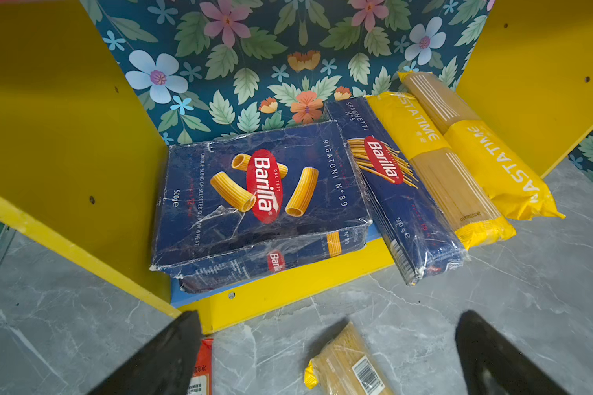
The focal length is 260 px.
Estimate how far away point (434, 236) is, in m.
0.271
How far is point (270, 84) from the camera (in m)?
0.506
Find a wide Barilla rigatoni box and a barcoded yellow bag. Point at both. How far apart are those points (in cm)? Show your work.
Wide Barilla rigatoni box: pixel (263, 205), depth ~ 26.2 cm
Barcoded yellow bag: pixel (517, 190), depth ~ 31.0 cm
Difference across the image ~ 28.8 cm
Depth difference = 31.0 - 26.2 = 4.8 cm
Distance = sqrt(difference across the image**2 + depth difference**2) = sqrt(28.8**2 + 4.8**2) = 29.2 cm
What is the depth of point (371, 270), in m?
0.428
